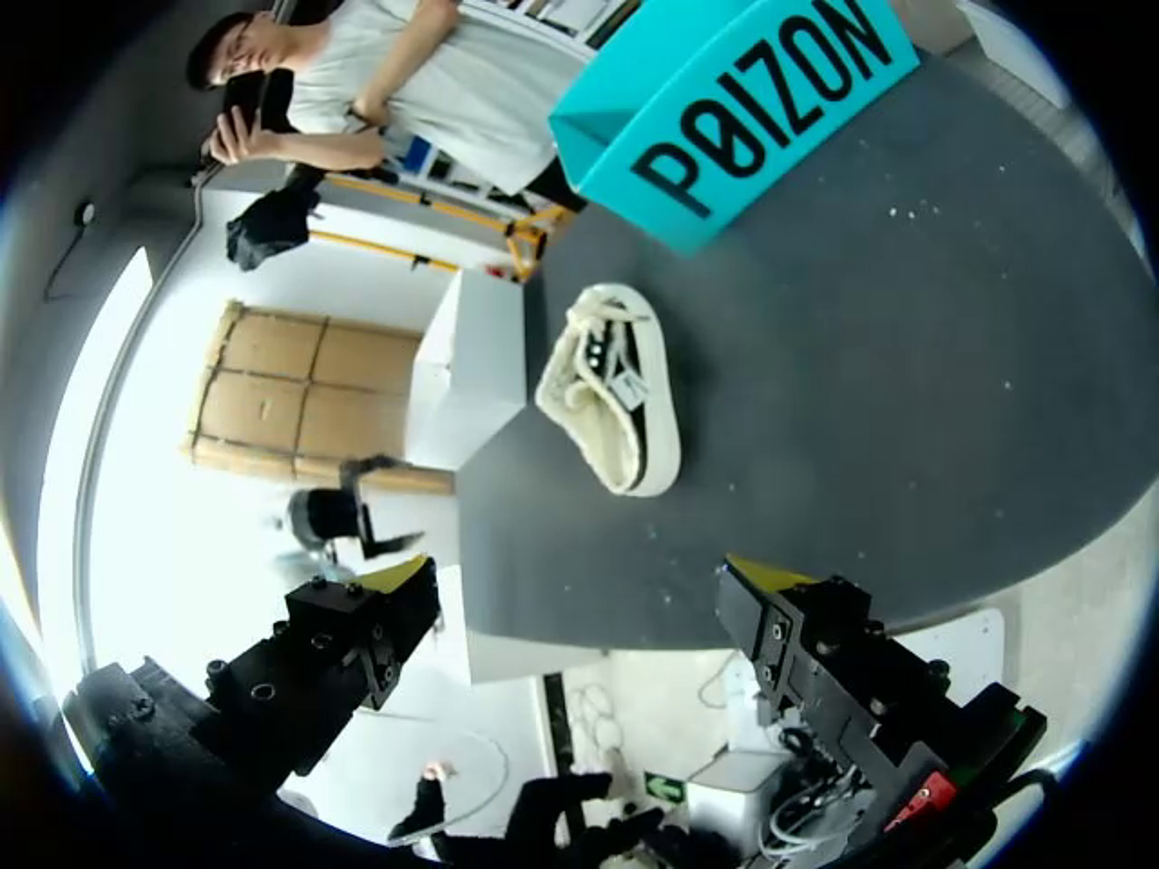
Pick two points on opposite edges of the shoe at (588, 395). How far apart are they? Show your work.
Actual size ~ 13.4 cm
Edge pixels: (539, 404), (667, 383)
Size in the image = sqrt((667 - 539)**2 + (404 - 383)**2) = 130 px
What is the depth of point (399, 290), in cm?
193.6
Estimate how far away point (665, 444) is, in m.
0.354
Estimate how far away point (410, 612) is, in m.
0.087
